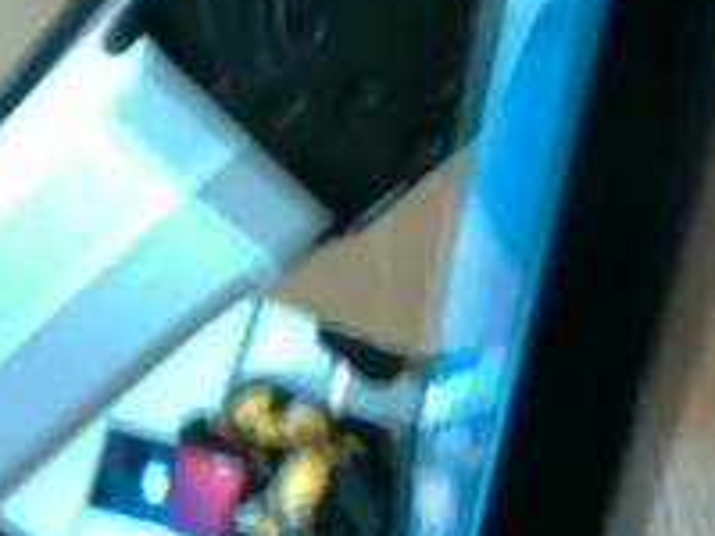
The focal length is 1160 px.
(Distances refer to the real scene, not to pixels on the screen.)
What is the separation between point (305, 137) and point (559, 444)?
0.165 m

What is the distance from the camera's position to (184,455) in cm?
297.3

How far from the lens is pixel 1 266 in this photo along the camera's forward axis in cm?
24.2

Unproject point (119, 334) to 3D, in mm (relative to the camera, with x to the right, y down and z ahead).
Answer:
(-47, 14, 247)

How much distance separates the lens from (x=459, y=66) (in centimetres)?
20.3

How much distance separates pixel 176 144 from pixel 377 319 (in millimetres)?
696

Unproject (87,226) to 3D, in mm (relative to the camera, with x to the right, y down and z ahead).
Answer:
(-51, -7, 234)

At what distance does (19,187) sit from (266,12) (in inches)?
2.45

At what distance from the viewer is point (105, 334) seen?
0.247 m

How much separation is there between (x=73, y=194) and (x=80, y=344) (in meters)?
0.035

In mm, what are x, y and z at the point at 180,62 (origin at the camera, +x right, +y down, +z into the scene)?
(-30, -36, 215)

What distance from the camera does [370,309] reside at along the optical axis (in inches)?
35.83

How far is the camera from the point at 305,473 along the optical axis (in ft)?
12.254

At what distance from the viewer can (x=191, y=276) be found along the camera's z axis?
235 mm

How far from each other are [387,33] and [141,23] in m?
0.044

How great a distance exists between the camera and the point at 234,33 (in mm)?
209

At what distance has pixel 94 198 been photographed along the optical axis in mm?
230
